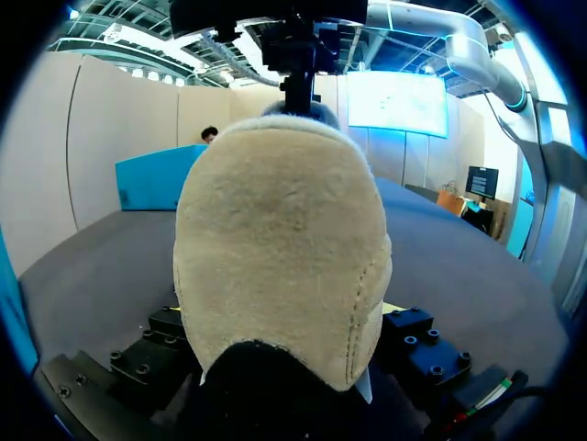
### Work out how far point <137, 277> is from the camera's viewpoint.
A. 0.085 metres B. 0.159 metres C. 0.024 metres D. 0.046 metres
B

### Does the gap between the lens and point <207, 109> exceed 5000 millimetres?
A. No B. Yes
A

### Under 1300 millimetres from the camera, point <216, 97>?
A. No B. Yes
A

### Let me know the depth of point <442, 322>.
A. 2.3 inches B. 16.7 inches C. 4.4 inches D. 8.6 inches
C

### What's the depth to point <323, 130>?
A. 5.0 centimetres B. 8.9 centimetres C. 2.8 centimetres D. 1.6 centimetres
A

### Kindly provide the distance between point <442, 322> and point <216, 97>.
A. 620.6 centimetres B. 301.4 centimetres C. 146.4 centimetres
B

